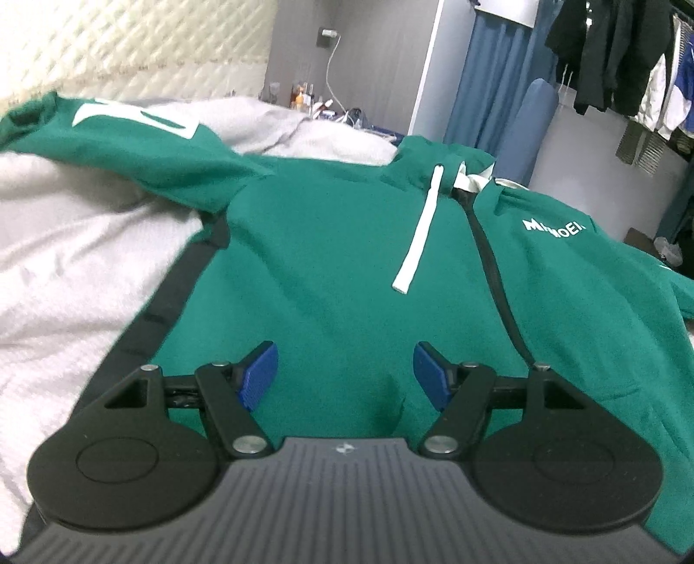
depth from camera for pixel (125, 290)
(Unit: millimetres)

about 217 millimetres

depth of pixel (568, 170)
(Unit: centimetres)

about 163.8 centimetres

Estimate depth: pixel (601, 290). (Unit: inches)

about 10.4 inches

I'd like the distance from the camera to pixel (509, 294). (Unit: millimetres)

about 283 millimetres

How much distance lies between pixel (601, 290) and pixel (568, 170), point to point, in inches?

about 74.9 inches

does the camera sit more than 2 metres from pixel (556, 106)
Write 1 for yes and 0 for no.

0

